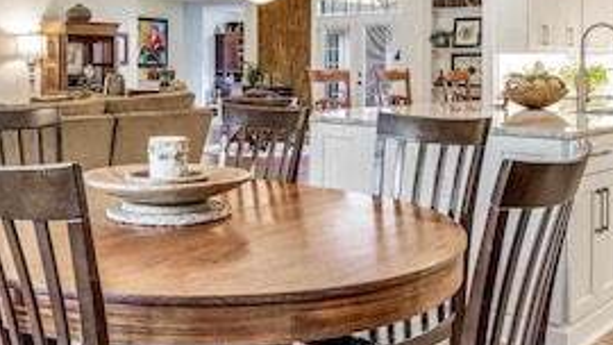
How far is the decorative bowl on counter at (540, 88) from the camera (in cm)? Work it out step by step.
Endpoints: (503, 89), (568, 90)
Real size ≈ 31.9 cm
Size in the image = √((568 - 503)² + (90 - 89)²) = 65 px
Focal length ≈ 790 px
Distance = focal length · real size / size in the image = 790 · 31.9 / 65 = 387.7 cm
